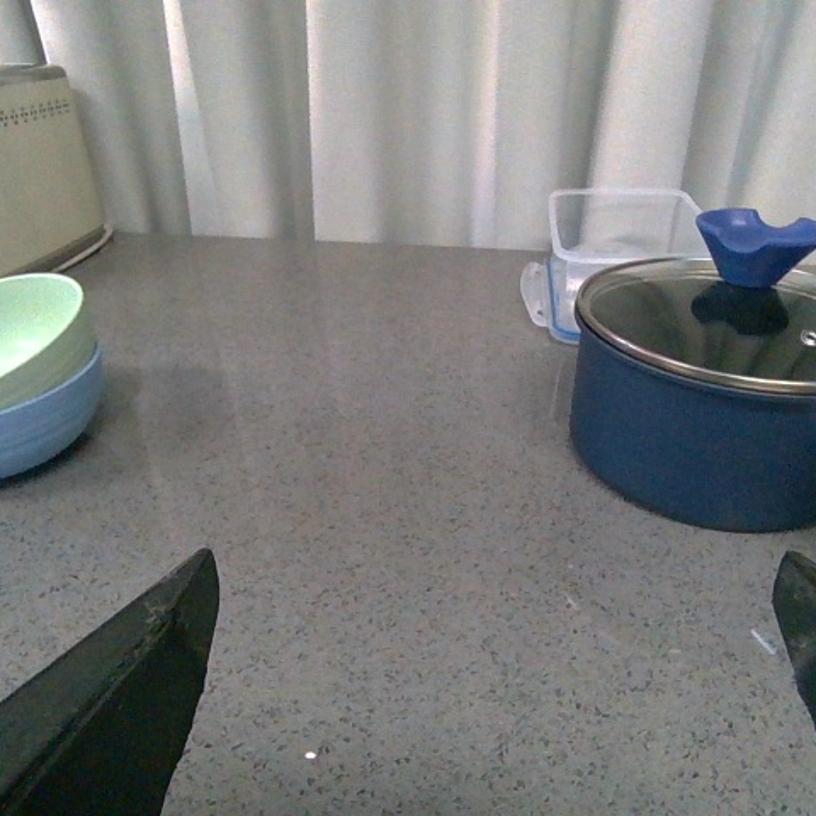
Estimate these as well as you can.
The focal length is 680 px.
Teleop check — nudging the hand 400 mm forward, would it still be short of the blue bowl seen at 5,442?
=> nope
How far away from the fingertips is the dark blue saucepan seen at 735,390?
=> 240 mm
How far do I shift left or right to line up with the blue bowl seen at 5,442?
=> 228 mm to the left
